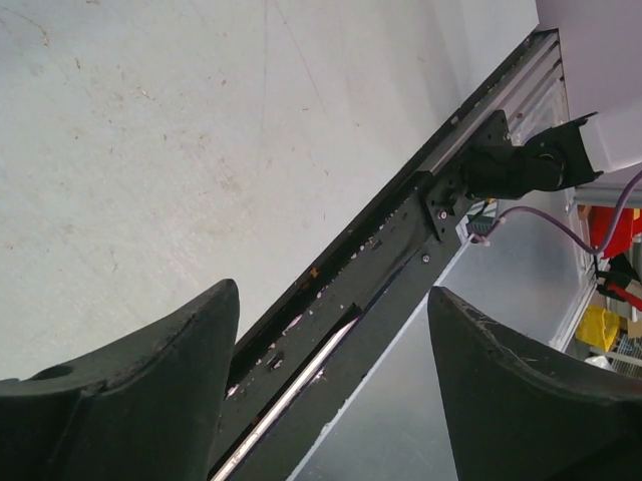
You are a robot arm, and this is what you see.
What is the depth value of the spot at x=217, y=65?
310mm
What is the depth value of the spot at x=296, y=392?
399mm
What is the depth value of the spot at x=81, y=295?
273mm
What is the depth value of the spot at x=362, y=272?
436mm
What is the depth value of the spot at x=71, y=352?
274mm
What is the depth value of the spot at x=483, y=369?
91mm
